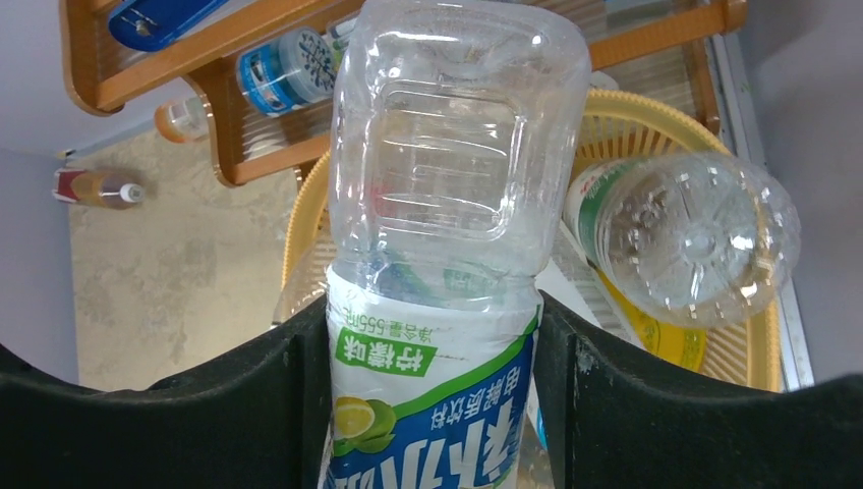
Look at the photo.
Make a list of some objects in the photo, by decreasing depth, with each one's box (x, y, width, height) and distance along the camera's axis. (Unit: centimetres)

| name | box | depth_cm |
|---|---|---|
| bottle with orange label | [53, 168, 92, 42] | 73.5 |
| bottle with blue label | [237, 28, 100, 89] | 38.2 |
| wooden shelf | [60, 0, 686, 186] | 36.1 |
| yellow plastic basket | [283, 90, 497, 301] | 21.2 |
| bottle with blue label | [326, 0, 264, 489] | 11.6 |
| yellow round object | [334, 396, 41, 43] | 11.5 |

